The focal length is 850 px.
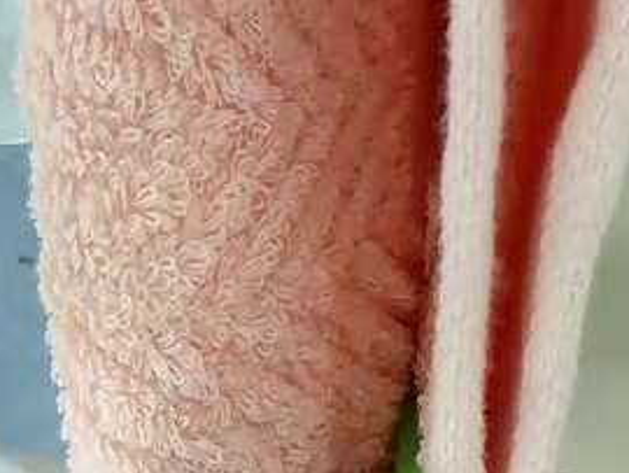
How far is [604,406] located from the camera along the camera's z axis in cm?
56.5

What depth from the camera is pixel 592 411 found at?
56.8 centimetres

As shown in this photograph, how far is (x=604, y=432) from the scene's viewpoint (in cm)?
57.0

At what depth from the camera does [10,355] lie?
1.856 m

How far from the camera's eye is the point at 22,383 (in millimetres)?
1869

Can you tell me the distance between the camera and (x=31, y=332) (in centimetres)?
181.7
